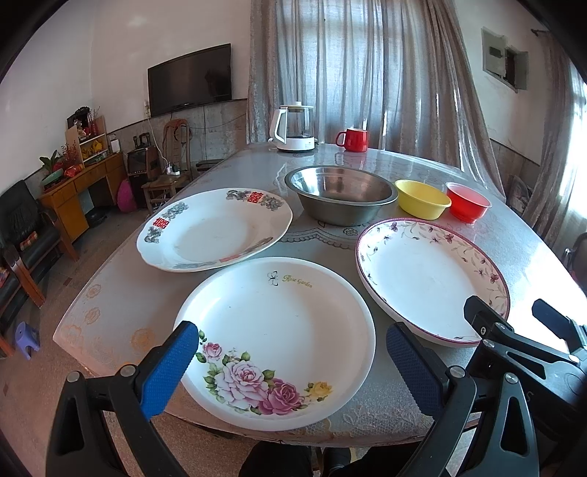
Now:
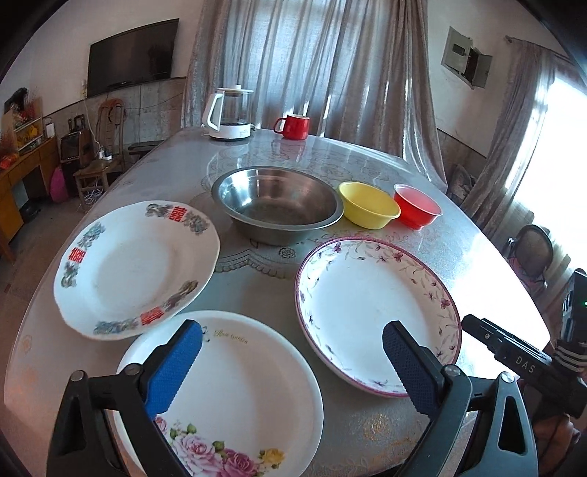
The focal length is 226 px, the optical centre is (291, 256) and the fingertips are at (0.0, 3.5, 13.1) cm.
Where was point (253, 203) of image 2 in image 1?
[321, 195]
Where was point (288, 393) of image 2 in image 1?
[345, 330]
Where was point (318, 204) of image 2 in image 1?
[377, 195]
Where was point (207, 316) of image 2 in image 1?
[278, 261]
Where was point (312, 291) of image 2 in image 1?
[371, 256]
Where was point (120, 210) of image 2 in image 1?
[202, 194]
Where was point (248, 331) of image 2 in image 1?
[314, 275]
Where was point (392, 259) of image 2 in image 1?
[444, 240]
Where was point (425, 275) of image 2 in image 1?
[475, 254]
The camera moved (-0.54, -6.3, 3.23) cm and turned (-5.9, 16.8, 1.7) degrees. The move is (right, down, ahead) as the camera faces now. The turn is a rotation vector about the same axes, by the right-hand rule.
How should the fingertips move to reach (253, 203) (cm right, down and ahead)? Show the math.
Match in image 1: (321, 195)
Lens distortion: small
With the camera's turn undone = (321, 195) rotated by (5.9, -16.8, -1.7) degrees = (252, 169)
Parallax in y = 169 - 203 = -34 px
Pixels from centre = 169 - 256 = -87 px
Depth = (focal length * move down - pixels from centre * move ahead) / parallax = (226 * (-6.3) - (-87) * 3.23) / (-34) = (-1423.8 - (-281.01)) / (-34) = -1142.79 / (-34) = 33.6 cm
Right of the camera ≈ -5.8 cm
Down from the camera ≈ -8.0 cm
Offset = (right, down, depth) - fingertips = (-5.8, -8.0, 33.6) - (0.0, 3.5, 13.1) = (-5.8, -11.5, 20.5) cm
Between the fingers? no
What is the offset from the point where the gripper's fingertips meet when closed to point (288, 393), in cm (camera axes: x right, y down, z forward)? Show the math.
Match in image 1: (345, 330)
Lens distortion: too large to triangulate
Depth ≈ 14.7 cm
Right of the camera ≈ -0.2 cm
Down from the camera ≈ 10.4 cm
Offset = (right, down, depth) - fingertips = (-0.2, 10.4, 14.7) - (0.0, 3.5, 13.1) = (-0.2, 6.9, 1.6) cm
Between the fingers? no
